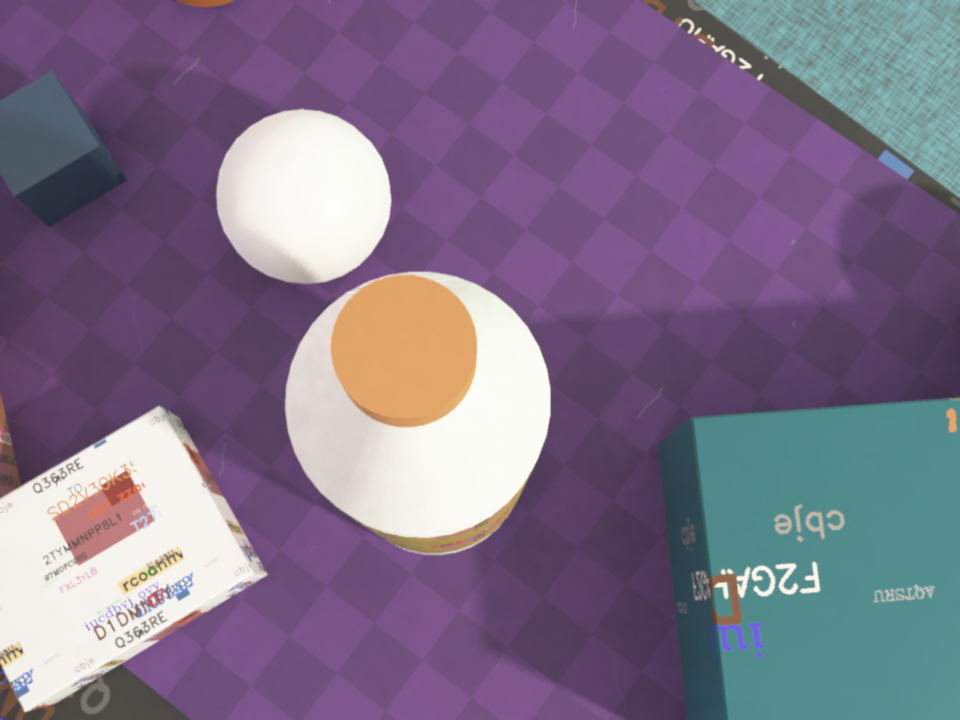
Question: Depth to the cube at (52, 151), please.
1. 43.1 cm
2. 6.1 cm
3. 22.4 cm
4. 11.7 cm
Answer: 1.

Question: What's the z-distance of the ball at (303, 196) from the camera?
1. 11.8 cm
2. 26.7 cm
3. 17.8 cm
4. 40.0 cm
Answer: 4.

Question: Given the box at (112, 557) and the bottle at (417, 382), return the one closer to the camera.
1. the bottle
2. the box
Answer: 1.

Question: What distance separates the surface at (878, 425) from the camera?
1. 21.6 cm
2. 37.8 cm
Answer: 2.

Question: Please compute the straight-line distance between the cube at (52, 151) and the box at (112, 557).
1. 15.3 cm
2. 8.2 cm
Answer: 1.

Question: Tell me if the surface at (69, 484) is beyond 60 cm from the camera.
1. Yes
2. No
Answer: 2.

Question: Distance of the surface at (915, 311) from camera < 28 cm?
1. Yes
2. No
Answer: 2.

Question: Which would the camera see as farther away: the surface at (882, 104) or the surface at (929, 406)?
1. the surface at (929, 406)
2. the surface at (882, 104)
Answer: 2.

